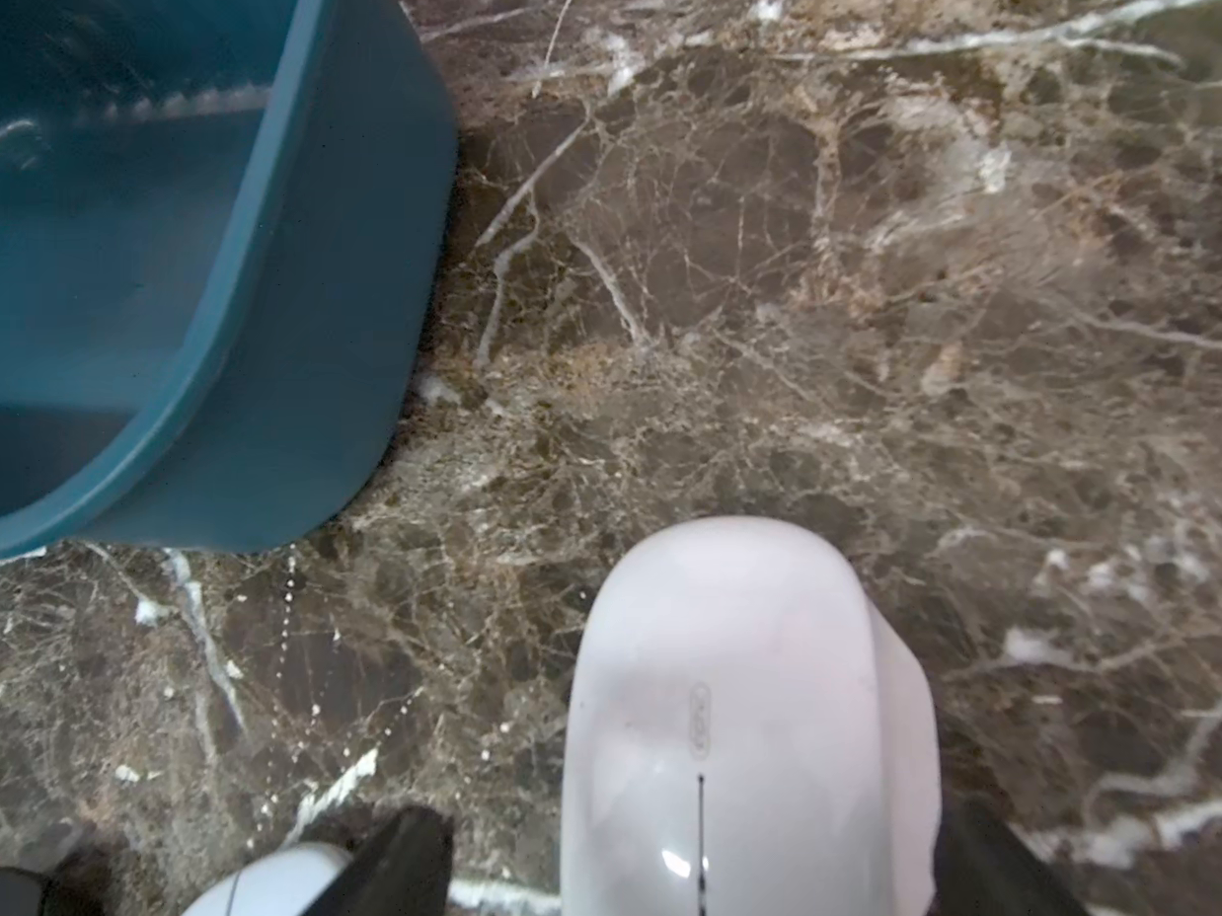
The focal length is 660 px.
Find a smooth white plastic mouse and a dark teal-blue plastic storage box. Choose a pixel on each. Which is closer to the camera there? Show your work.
Smooth white plastic mouse: pixel (751, 746), depth ≈ 10.7 cm
Dark teal-blue plastic storage box: pixel (100, 137), depth ≈ 24.1 cm
Depths: 10.7 < 24.1
Answer: smooth white plastic mouse
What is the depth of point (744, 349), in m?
0.159
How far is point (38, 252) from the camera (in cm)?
23.3
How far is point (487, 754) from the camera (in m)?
0.150
